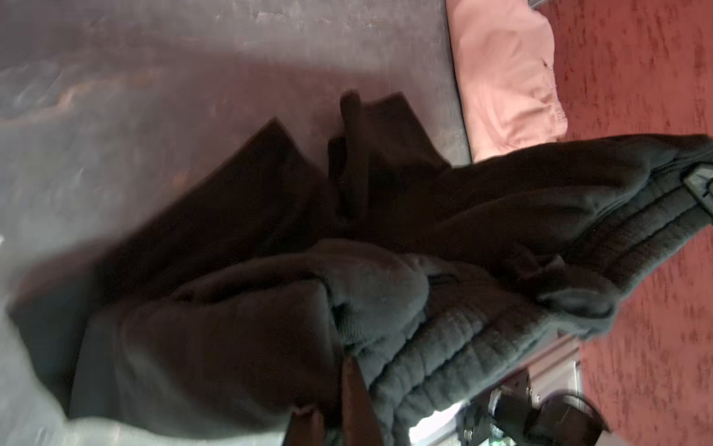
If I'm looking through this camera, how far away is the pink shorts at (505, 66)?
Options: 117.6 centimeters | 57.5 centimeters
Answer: 57.5 centimeters
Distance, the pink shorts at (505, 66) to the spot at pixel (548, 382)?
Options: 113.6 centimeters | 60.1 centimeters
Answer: 60.1 centimeters
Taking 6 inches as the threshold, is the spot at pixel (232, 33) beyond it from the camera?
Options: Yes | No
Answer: Yes
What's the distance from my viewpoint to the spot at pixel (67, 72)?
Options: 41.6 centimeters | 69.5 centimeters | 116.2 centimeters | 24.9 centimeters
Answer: 24.9 centimeters
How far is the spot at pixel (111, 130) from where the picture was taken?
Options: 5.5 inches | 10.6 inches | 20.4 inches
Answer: 10.6 inches
